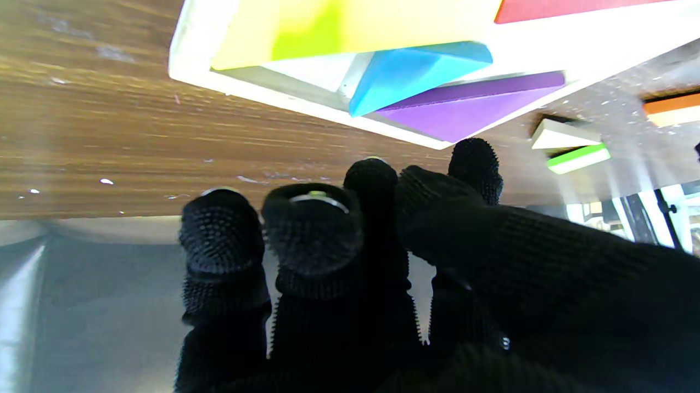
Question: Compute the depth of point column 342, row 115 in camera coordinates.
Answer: about 143 millimeters

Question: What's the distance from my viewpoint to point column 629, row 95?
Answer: about 180 millimeters

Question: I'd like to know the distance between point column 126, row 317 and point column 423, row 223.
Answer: about 367 millimeters

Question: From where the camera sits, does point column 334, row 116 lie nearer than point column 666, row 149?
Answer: yes

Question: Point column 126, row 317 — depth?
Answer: about 319 millimeters

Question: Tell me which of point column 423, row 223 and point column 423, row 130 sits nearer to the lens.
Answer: point column 423, row 223

